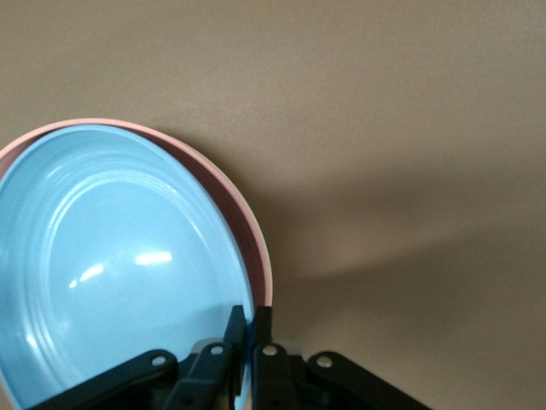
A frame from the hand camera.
**Give the depth of the pink plate near <258, 248> relative to the camera.**
It's about 191 millimeters away.

**What is the depth value of the spot at pixel <310, 184>?**
I'd say 216 millimeters.

**Where along the depth axis is the blue plate near <111, 265>, counting from the camera?**
183 millimeters from the camera.

**which of the spot at pixel <228, 390> and the spot at pixel <408, 85> does the camera see from farther away**
The spot at pixel <408, 85>, I'd say.

